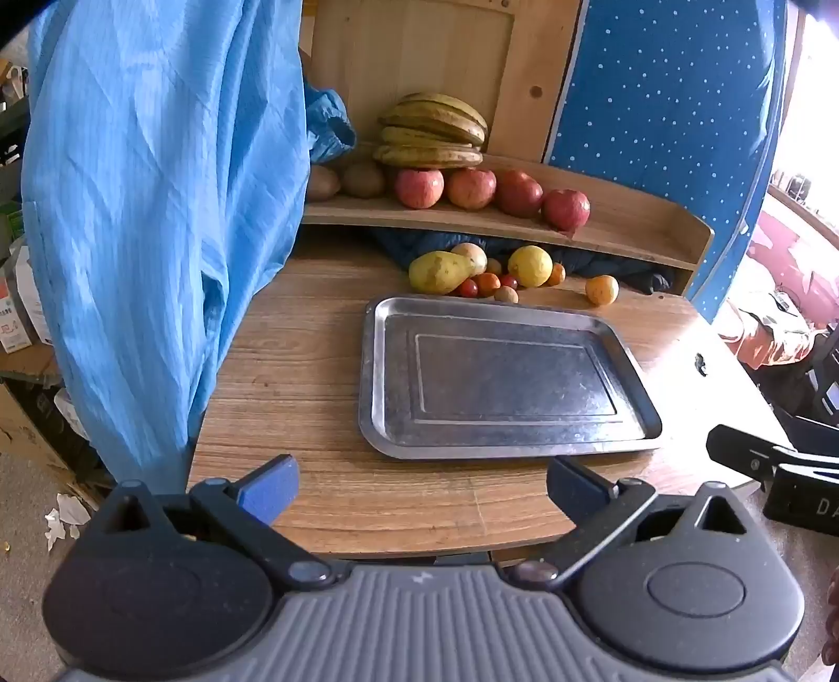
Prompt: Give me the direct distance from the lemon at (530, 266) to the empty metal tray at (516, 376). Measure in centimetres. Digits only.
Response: 16.3

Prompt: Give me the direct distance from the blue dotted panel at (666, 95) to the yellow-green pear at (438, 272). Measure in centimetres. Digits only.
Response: 48.1

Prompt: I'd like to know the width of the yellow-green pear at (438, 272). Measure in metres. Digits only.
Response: 0.049

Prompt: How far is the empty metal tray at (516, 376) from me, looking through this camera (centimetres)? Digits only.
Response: 37.2

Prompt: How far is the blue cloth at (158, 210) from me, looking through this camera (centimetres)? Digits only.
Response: 21.3

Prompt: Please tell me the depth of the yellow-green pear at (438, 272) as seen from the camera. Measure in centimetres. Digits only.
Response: 41.9

